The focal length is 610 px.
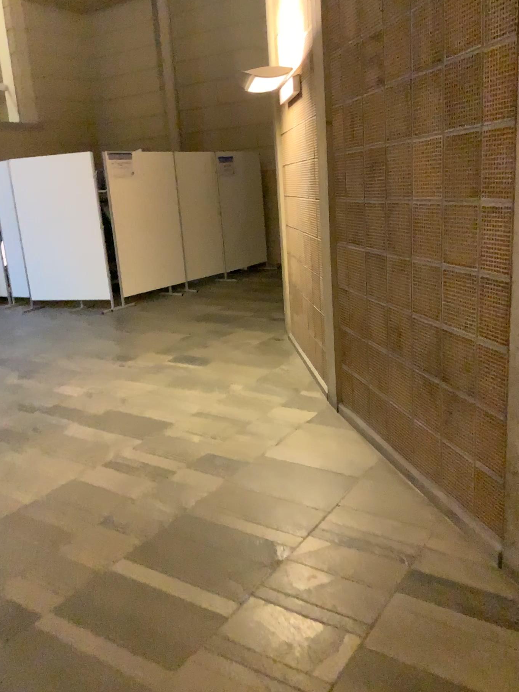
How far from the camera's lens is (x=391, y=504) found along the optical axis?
2.76 metres

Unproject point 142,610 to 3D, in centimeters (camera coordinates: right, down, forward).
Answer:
(-42, 95, 220)

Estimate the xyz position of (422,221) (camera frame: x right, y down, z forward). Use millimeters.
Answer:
(683, -520, 2528)

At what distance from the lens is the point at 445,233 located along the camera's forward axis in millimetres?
2369

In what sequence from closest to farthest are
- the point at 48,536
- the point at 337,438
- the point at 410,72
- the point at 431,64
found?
the point at 431,64
the point at 410,72
the point at 48,536
the point at 337,438

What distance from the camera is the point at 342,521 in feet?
8.71

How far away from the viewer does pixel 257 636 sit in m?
2.03

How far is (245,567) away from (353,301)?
1617mm

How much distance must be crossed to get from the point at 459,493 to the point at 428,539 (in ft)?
0.78

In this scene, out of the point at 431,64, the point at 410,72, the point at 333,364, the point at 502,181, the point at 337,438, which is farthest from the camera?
the point at 333,364

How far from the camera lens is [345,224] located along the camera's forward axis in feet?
11.0

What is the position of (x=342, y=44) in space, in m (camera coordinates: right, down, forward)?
(0.42, -1.53, 3.05)

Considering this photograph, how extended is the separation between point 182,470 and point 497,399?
1.72 m

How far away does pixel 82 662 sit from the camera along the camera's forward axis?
198 cm

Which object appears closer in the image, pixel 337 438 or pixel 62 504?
pixel 62 504

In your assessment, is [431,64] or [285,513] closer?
[431,64]

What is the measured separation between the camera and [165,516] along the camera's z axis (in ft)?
9.23

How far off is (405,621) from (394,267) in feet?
5.01

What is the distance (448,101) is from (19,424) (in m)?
3.25

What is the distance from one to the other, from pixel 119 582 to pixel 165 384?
93.6 inches

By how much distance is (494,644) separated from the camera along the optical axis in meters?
1.92

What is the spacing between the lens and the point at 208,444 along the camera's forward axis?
3.54 m

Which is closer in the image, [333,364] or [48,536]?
[48,536]
